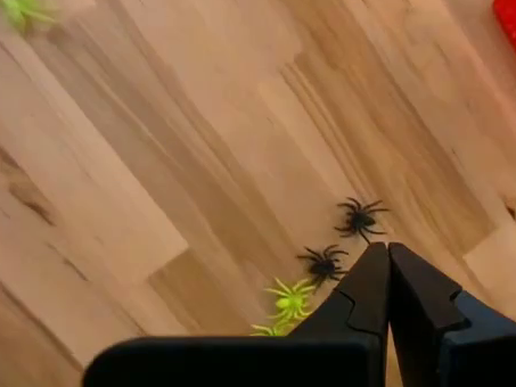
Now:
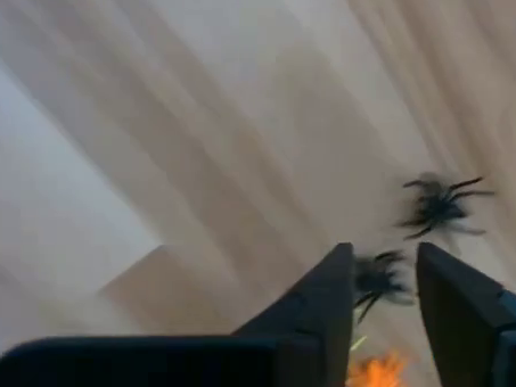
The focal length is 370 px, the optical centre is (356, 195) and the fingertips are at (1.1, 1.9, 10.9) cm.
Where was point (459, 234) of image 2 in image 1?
[372, 234]
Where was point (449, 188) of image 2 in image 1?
[364, 207]
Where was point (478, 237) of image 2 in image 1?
[382, 236]
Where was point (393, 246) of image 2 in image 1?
[333, 242]
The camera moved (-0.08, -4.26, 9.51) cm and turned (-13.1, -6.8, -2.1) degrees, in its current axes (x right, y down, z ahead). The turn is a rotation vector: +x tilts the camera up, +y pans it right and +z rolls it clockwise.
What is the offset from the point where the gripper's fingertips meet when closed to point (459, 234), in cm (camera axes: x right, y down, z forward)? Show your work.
Same point in image 1: (372, 234)
Lens distortion: small
Corrected for the turn = (372, 234) rotated by (13.1, 6.8, 2.1) degrees = (417, 150)
Parallax in y = 150 − 234 = -84 px
Pixels from centre = 150 − 195 = -45 px
Depth = (focal length × move down − pixels from centre × move ahead) / parallax = (370 × (-4.26) − (-45) × 9.51) / (-84) = (-1576.2 − (-427.95)) / (-84) = -1148.25 / (-84) = 13.7 cm
Right of the camera = (x − centre x) × depth / focal length = (459 − 356) × 13.7 / 370 = 3.8 cm
Down from the camera = (y − centre y) × depth / focal length = (234 − 195) × 13.7 / 370 = 1.4 cm
Offset = (right, down, depth) − fingertips = (3.8, 1.4, 13.7) − (1.1, 1.9, 10.9) = (2.7, -0.5, 2.8) cm
Would closing now pinch that exact spot? no
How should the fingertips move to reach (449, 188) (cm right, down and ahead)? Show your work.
Same point in image 1: (364, 207)
Lens distortion: small
Corrected for the turn = (364, 207) rotated by (13.1, 6.8, 2.1) degrees = (410, 122)
Parallax in y = 122 − 188 = -66 px
Pixels from centre = 122 − 195 = -73 px
Depth = (focal length × move down − pixels from centre × move ahead) / parallax = (370 × (-4.26) − (-73) × 9.51) / (-66) = (-1576.2 − (-694.23)) / (-66) = -881.97 / (-66) = 13.4 cm
Right of the camera = (x − centre x) × depth / focal length = (449 − 356) × 13.4 / 370 = 3.4 cm
Down from the camera = (y − centre y) × depth / focal length = (188 − 195) × 13.4 / 370 = -0.3 cm
Offset = (right, down, depth) − fingertips = (3.4, -0.3, 13.4) − (1.1, 1.9, 10.9) = (2.3, -2.2, 2.5) cm
Would closing now pinch that exact spot? no
